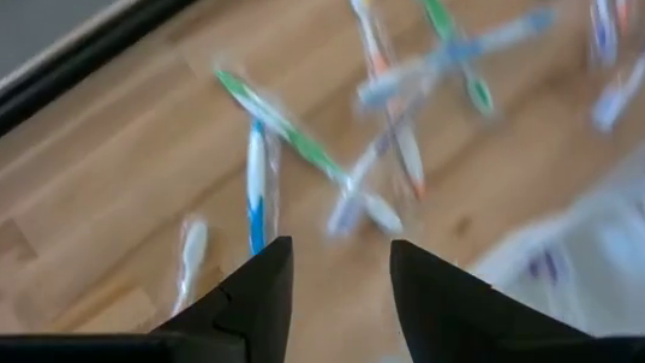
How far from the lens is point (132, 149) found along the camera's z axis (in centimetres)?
29.5

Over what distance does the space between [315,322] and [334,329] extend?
0.048 feet

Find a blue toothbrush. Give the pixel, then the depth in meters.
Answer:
[256, 189], 0.286 meters

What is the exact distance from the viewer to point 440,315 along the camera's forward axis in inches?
3.01

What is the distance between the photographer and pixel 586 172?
0.311 meters

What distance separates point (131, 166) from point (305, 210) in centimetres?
13.8

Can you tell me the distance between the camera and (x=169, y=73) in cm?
30.7

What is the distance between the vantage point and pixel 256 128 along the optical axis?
29.6 centimetres

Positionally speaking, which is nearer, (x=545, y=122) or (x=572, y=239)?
(x=572, y=239)

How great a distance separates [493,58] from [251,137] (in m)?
0.208

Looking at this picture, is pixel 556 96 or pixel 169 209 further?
pixel 556 96

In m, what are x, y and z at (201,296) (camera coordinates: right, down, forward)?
(-0.088, 0.083, 0.278)

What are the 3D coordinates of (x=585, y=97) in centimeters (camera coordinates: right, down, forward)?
(21.3, -6.8, 32.2)

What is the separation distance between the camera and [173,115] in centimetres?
30.1

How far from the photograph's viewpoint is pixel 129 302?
0.274 metres

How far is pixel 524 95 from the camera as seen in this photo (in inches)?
12.62

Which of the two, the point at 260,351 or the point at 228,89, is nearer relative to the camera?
the point at 260,351

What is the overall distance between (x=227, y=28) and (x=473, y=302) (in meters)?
0.306
